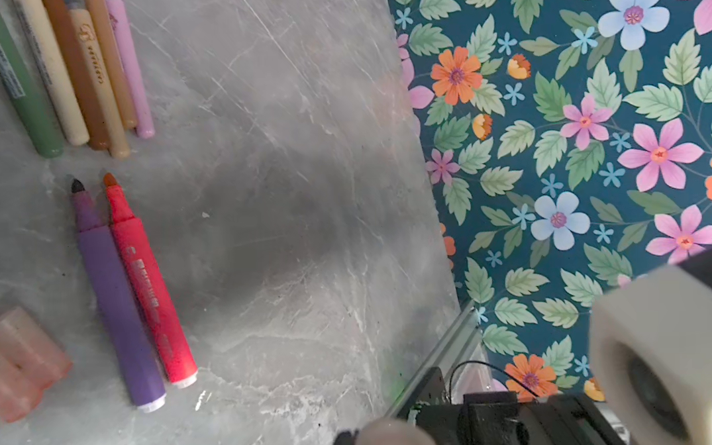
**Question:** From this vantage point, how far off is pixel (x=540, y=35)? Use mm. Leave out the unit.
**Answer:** 652

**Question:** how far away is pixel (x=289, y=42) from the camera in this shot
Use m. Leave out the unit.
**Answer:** 0.447

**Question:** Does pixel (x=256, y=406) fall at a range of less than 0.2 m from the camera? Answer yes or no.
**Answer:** No

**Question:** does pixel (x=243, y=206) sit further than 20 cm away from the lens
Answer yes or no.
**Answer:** Yes

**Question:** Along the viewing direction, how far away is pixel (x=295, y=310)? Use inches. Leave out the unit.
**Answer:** 15.2

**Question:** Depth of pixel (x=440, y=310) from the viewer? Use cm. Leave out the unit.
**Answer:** 64.8

